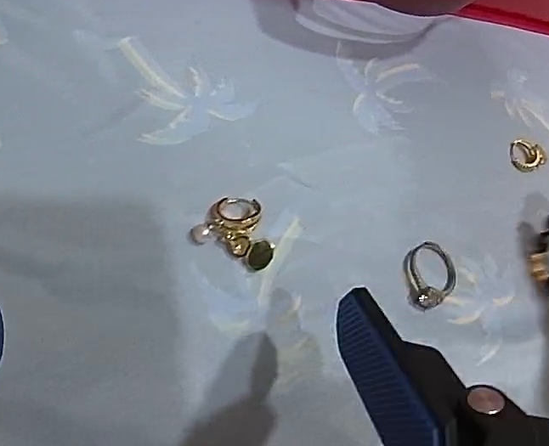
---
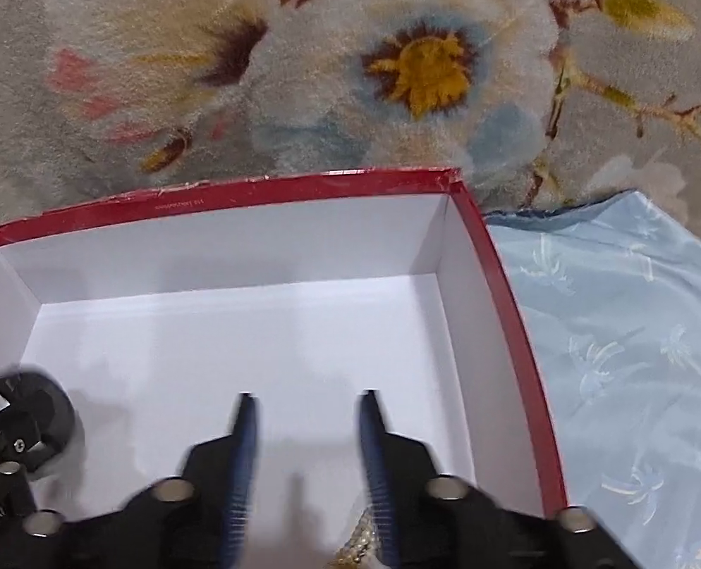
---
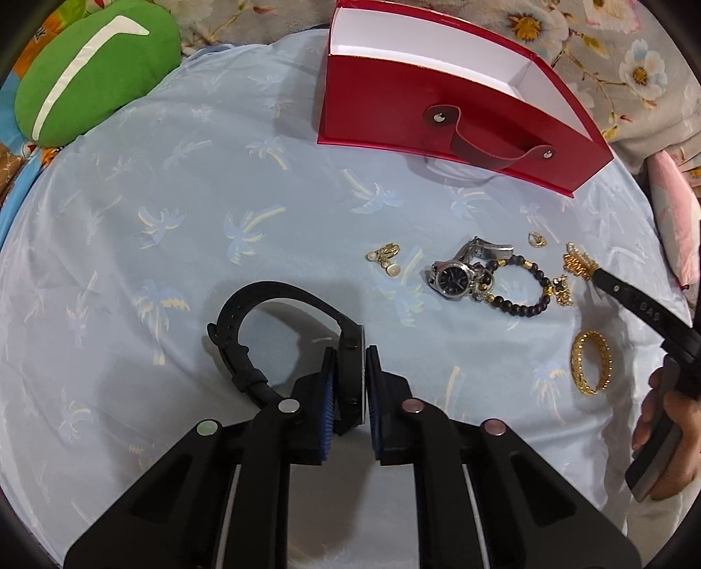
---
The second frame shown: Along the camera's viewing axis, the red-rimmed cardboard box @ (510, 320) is 17.9cm out.
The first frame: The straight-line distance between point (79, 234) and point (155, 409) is 5.5cm.
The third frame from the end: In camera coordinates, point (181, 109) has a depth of 17.4cm.
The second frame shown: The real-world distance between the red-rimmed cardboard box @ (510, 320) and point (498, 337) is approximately 1.3cm.
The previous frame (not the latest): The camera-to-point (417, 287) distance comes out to 29.5cm.
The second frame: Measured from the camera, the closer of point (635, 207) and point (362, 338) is point (362, 338).
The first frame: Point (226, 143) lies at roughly 17.4cm from the camera.
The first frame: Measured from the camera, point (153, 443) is 12.7cm away.
